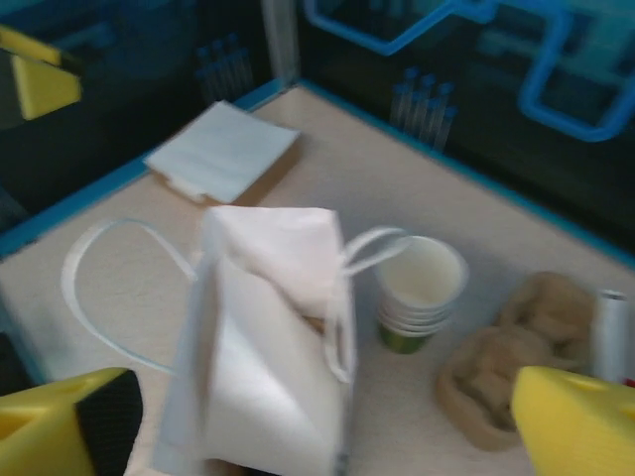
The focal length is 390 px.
The camera sees the spot at pixel x=115, y=231 at a depth of 0.681 metres.
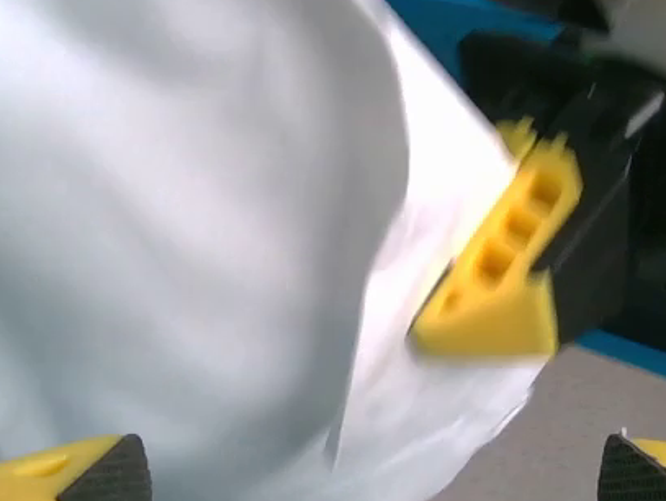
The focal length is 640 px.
The camera sees the spot at pixel x=463, y=176 at a depth of 0.144 metres.
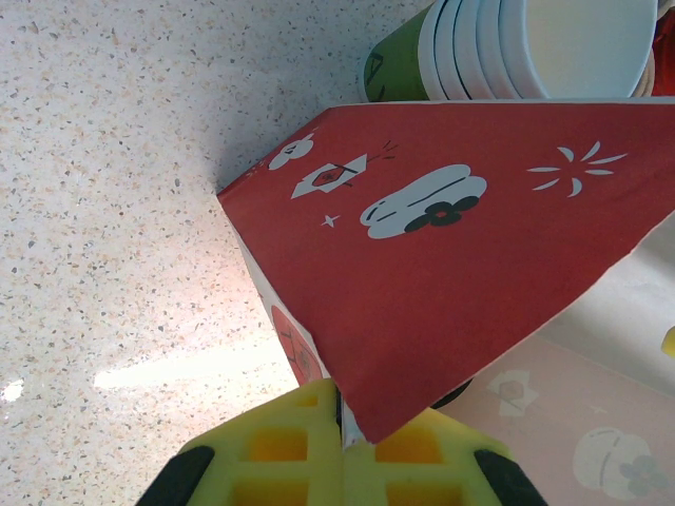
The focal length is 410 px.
The camera sees the spot at pixel x=245, y=316 at a depth of 0.321 metres.
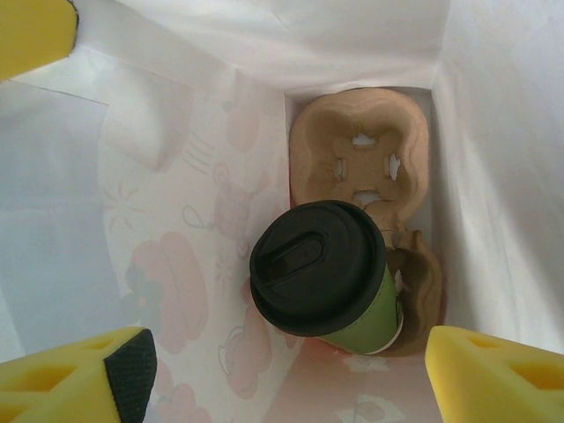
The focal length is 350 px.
The camera sees the spot at pixel x=352, y=129 at a depth of 0.279 metres.
